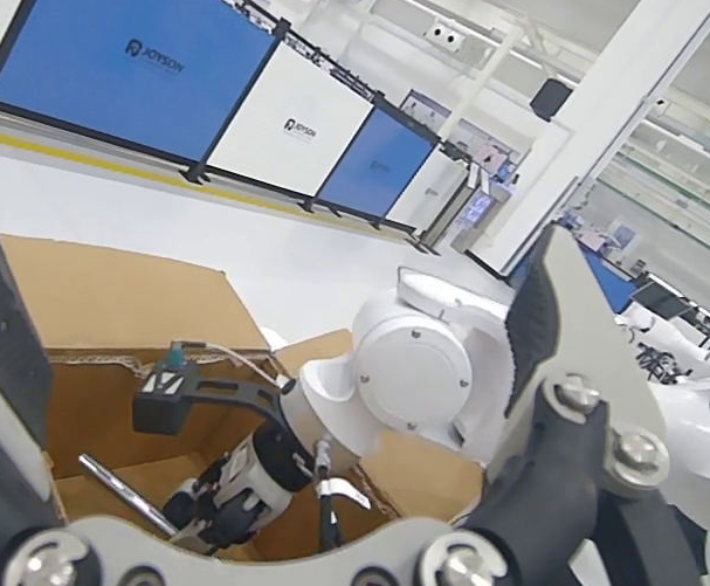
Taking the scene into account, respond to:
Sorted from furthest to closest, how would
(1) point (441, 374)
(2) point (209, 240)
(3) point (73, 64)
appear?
(2) point (209, 240), (3) point (73, 64), (1) point (441, 374)

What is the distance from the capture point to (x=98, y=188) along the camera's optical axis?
2538 millimetres

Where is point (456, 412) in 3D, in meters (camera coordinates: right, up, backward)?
(0.063, -0.075, -0.387)

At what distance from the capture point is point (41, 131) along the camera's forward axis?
2.597 meters

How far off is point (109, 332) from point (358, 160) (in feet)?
14.825

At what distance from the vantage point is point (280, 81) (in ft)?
11.469

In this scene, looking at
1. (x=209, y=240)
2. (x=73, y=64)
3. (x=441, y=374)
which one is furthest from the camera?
(x=209, y=240)

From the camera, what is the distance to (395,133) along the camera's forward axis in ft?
16.178

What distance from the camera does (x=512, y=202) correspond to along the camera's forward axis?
7.174 meters

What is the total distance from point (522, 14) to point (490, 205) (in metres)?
3.056

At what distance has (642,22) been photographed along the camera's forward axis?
251.40 inches

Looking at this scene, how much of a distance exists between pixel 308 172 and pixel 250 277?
6.034 ft

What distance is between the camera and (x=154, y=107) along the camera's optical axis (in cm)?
296.6

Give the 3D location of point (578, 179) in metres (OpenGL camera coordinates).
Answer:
(2.601, 1.338, -6.884)

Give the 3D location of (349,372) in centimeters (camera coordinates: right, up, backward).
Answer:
(-0.4, -5.6, -41.6)

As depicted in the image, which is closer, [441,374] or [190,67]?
[441,374]

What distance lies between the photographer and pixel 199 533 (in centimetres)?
42.7

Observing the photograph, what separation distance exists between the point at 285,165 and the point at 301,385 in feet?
12.925

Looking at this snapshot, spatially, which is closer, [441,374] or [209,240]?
[441,374]

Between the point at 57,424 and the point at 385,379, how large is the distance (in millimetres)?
288

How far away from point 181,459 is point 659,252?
32.963 ft

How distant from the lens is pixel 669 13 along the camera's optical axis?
246.34 inches
